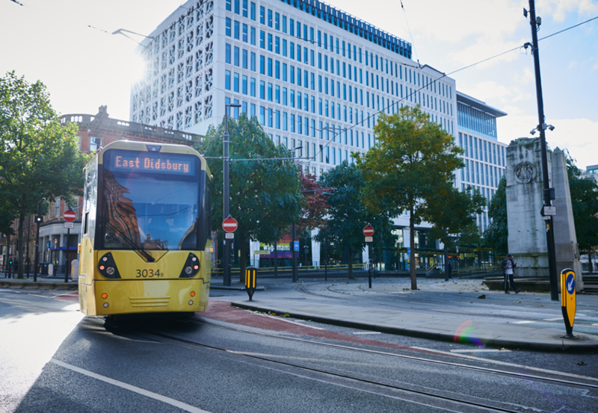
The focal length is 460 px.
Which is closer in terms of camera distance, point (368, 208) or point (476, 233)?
point (368, 208)

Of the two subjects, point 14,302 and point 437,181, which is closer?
point 14,302

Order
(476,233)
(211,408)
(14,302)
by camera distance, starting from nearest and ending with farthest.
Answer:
(211,408) → (14,302) → (476,233)

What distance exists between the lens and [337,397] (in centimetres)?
446

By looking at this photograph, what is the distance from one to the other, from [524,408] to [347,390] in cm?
163

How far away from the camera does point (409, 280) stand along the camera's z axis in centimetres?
3838

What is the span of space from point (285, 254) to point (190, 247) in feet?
141

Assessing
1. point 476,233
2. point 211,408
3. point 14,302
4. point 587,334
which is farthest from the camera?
point 476,233

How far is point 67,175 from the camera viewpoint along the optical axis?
94.2ft

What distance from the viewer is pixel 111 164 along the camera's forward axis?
27.3 ft

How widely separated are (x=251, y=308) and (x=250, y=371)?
277 inches

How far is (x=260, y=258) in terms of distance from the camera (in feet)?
162

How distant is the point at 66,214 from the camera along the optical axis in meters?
22.2

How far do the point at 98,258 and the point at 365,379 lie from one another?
5059mm

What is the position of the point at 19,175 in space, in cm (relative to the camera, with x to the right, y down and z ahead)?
(-1677, -184, 2773)

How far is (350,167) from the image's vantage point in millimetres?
37438

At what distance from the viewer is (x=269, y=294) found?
1894cm

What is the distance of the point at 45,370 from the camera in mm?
5543

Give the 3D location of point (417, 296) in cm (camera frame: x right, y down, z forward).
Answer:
(482, 365, 1880)

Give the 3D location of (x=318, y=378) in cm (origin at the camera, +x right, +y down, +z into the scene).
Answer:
(21, 193, 519)

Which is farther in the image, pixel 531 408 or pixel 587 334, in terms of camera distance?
pixel 587 334

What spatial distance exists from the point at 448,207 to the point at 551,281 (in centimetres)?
749

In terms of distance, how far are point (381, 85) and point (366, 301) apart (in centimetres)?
5826
